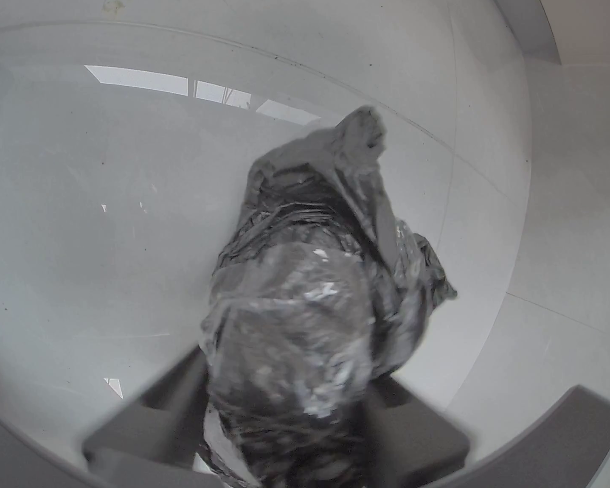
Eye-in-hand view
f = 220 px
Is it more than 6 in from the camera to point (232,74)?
Nope.
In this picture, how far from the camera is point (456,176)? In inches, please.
The camera is 7.2 in from point (456,176).
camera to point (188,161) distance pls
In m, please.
Around 0.088 m.
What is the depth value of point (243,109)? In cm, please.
Somewhere near 9.3 cm.
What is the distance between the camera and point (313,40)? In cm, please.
Roughly 9.7 cm.
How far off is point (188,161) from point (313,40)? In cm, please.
10.1 cm
